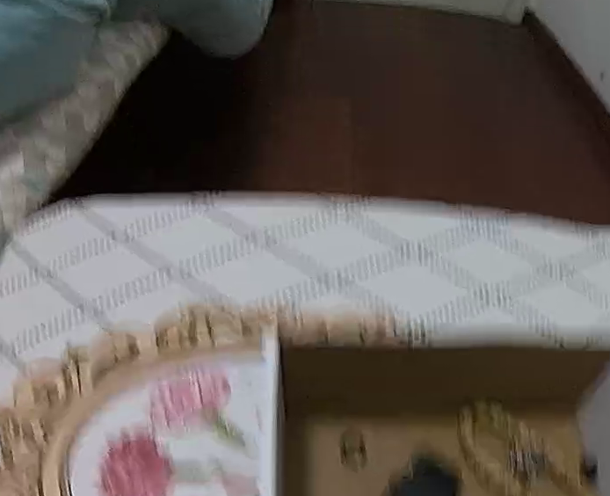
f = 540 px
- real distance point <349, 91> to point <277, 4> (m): 0.81
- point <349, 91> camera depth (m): 1.48
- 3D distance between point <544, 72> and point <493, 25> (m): 0.44
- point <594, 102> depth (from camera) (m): 1.47
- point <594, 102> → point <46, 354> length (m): 1.63
